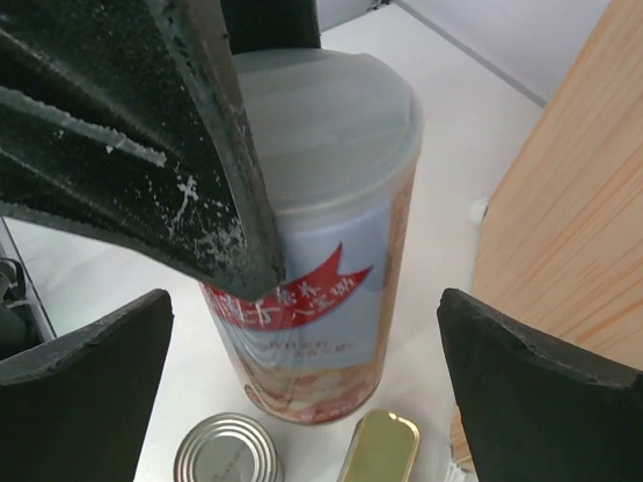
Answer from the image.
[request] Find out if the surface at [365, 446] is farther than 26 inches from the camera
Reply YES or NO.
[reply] NO
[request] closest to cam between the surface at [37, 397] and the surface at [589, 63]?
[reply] the surface at [37, 397]
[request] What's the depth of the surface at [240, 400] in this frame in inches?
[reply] 17 inches
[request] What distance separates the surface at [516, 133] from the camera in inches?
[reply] 25 inches
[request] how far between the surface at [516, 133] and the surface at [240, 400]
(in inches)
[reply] 20 inches
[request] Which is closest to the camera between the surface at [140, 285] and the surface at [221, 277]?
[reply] the surface at [221, 277]
